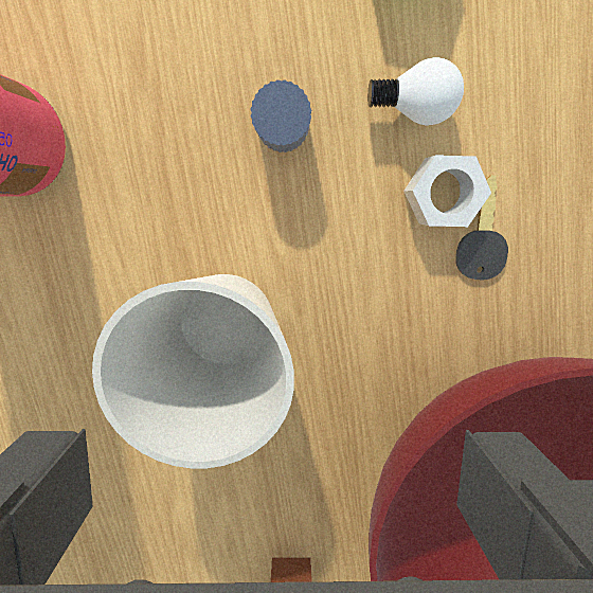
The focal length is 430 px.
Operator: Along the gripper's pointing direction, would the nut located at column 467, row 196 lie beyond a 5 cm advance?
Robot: yes
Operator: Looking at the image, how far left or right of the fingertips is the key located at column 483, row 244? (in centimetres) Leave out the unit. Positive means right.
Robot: +10.5
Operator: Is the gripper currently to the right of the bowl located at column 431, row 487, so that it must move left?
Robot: no
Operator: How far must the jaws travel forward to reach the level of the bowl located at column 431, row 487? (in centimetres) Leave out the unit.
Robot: 12.1
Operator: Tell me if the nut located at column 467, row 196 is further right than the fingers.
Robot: yes
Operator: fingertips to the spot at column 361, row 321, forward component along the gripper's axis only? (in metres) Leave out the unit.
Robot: 0.127
